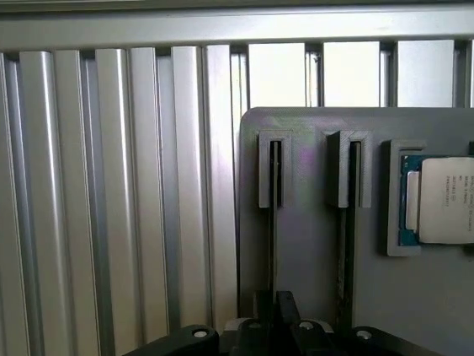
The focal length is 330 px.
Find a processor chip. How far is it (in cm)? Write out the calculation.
Position in the image: (459, 186)
Endpoints: (458, 157), (458, 243)
Size in the image = 243 - 157 = 86 px
Real size ≈ 4.2 cm
Distance from the camera = focal length × real size / size in the image = 330 × 4.2 / 86 = 16.1 cm
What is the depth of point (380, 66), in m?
0.18
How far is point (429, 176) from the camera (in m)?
0.16
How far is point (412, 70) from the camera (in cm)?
17.5
